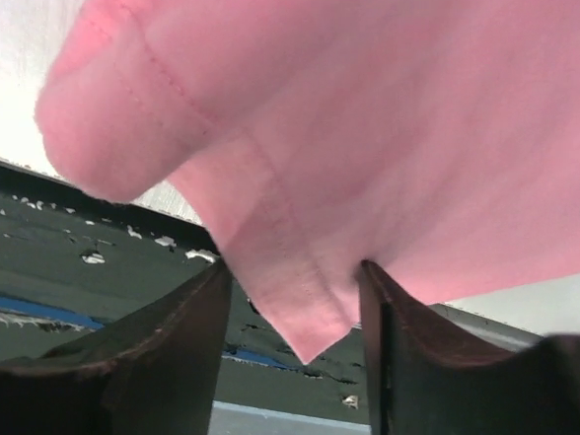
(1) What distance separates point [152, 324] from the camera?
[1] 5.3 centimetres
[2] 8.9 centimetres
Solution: [2]
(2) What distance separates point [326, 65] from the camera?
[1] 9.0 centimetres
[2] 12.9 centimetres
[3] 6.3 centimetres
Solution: [1]
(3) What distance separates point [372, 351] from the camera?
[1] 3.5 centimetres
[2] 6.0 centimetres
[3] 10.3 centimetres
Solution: [3]
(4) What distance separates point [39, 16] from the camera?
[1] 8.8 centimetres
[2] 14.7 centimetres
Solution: [1]
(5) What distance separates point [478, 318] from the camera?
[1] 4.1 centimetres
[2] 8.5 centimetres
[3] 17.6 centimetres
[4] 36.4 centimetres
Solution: [3]
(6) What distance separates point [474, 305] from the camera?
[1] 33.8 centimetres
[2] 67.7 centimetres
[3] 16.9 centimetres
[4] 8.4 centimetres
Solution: [3]
